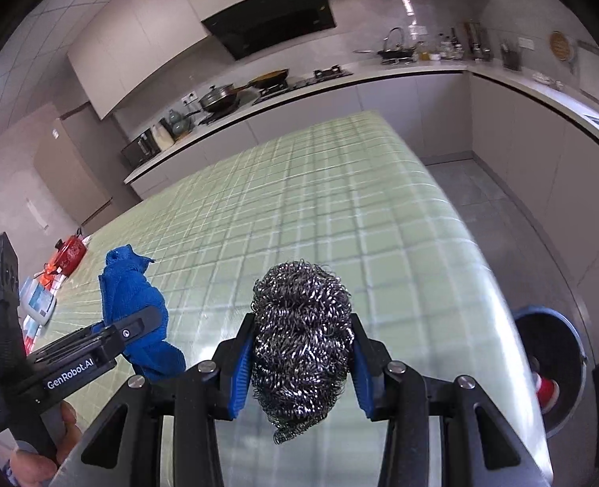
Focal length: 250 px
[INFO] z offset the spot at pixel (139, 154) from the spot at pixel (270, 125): 27.0 cm
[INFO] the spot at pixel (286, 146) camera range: 49.5 cm
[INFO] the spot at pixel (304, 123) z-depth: 150.6 cm
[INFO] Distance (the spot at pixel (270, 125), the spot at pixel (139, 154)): 130.6 cm
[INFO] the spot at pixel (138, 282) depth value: 15.6 cm
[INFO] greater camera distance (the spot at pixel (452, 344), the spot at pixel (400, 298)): The spot at pixel (400, 298)
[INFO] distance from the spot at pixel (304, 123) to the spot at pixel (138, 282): 159.6 cm
